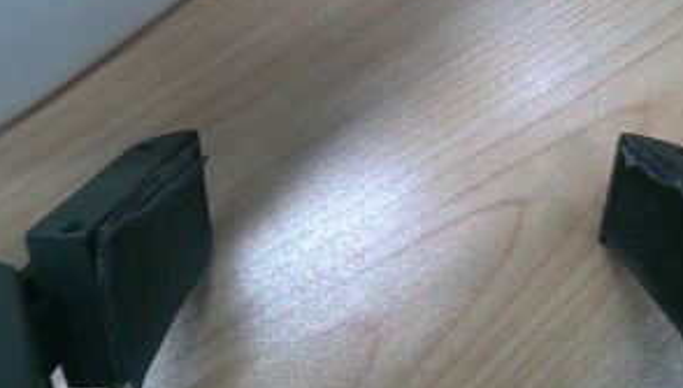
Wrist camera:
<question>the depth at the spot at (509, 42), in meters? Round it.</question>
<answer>about 0.12 m</answer>
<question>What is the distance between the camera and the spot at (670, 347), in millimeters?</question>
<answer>about 94 mm</answer>
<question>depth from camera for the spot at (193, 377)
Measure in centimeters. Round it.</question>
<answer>about 10 cm</answer>
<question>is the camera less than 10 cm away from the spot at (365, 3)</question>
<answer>no</answer>
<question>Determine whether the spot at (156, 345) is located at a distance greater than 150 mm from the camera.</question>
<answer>no</answer>
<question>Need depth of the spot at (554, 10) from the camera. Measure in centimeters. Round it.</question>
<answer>about 12 cm</answer>
